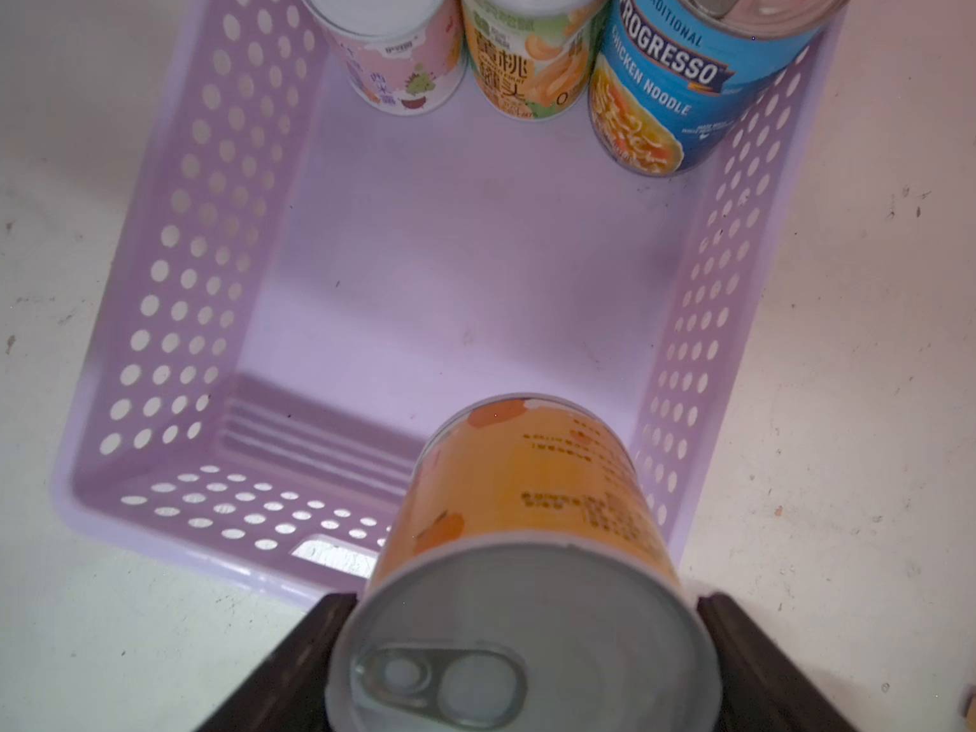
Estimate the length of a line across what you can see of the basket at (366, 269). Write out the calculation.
Actual span ≈ 26.4 cm
Opposite edges: (135, 186), (739, 361)
Span in pixels = √((739 − 135)² + (361 − 186)²) = 629 px
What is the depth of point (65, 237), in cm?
24.6
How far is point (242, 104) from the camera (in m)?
0.209
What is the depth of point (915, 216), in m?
0.274
